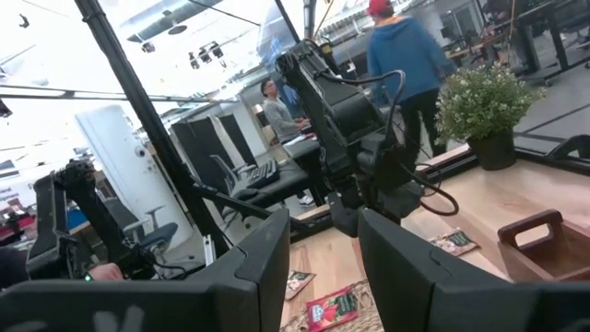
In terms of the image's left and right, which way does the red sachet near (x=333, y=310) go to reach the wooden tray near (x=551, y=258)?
right

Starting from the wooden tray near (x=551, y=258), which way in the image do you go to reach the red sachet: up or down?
down

